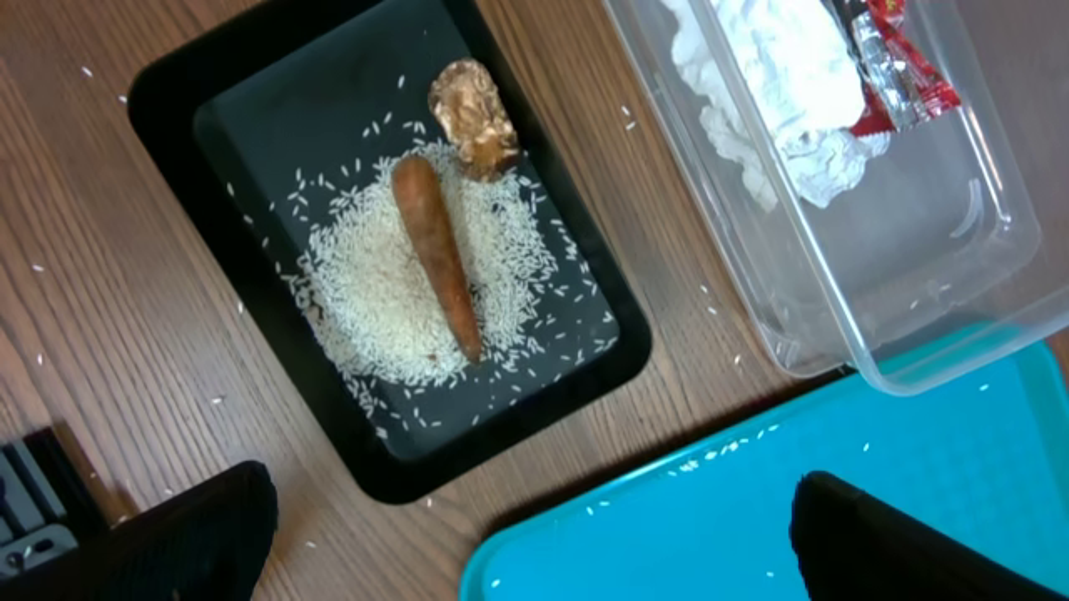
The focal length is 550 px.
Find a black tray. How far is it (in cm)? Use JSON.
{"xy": [258, 102], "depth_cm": 31.2}
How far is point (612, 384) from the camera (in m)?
0.338
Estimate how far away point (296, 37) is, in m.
0.307
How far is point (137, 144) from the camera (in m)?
0.312
